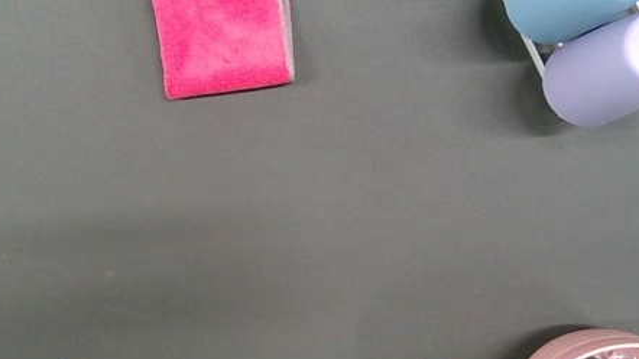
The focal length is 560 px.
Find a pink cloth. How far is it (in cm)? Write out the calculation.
Position in the image: (221, 6)
Edge pixels: (158, 32), (287, 15)
Size in the image = sqrt((287 - 158)**2 + (32 - 15)**2) = 130 px
Physical size ~ 11.9 cm
Depth = focal length * physical size / size in the image = 560 * 11.9 / 130 = 51.3 cm
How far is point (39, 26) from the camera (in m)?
0.524
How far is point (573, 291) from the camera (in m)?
0.581
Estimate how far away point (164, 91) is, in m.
0.538
